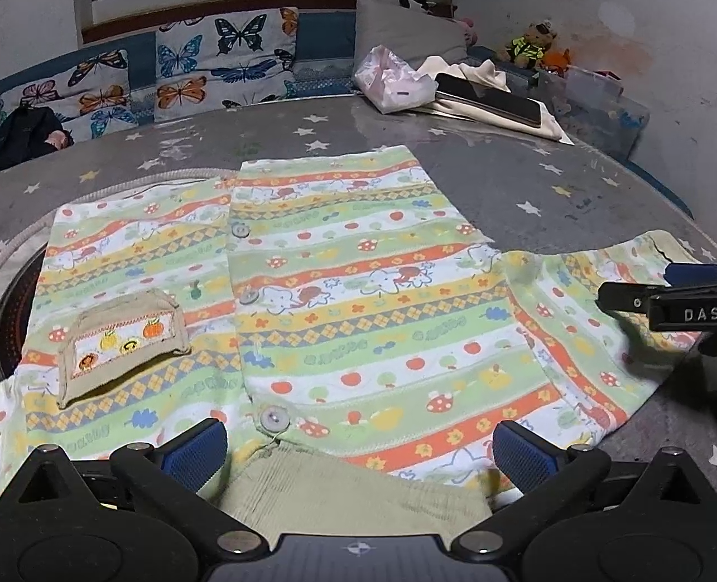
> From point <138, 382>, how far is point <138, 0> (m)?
Roughly 2.462 m.
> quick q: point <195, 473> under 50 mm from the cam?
No.
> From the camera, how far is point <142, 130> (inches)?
Roughly 18.4 in.
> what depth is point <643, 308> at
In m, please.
Roughly 0.210 m.
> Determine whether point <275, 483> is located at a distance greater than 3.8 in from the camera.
Yes.
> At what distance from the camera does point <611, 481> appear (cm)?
Roughly 7.7 cm.
